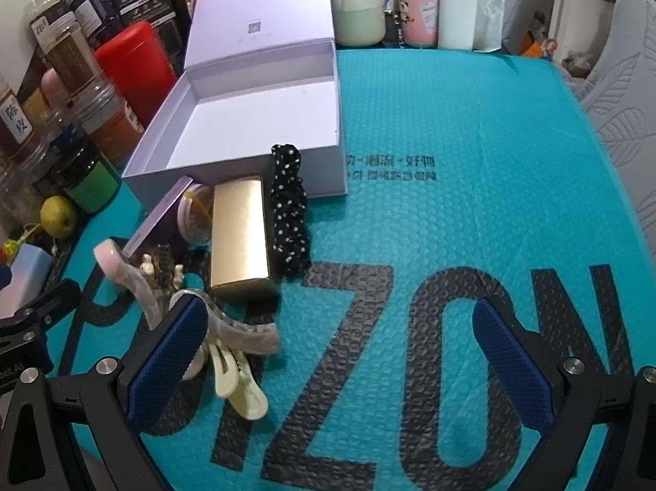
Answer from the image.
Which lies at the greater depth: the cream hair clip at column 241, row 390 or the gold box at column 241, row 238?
gold box

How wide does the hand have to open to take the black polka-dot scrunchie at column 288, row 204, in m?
0.026

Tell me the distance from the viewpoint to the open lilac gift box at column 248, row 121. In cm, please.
39.1

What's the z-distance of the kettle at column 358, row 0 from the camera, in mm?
431

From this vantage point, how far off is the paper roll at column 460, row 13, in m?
0.413

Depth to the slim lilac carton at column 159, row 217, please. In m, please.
0.241

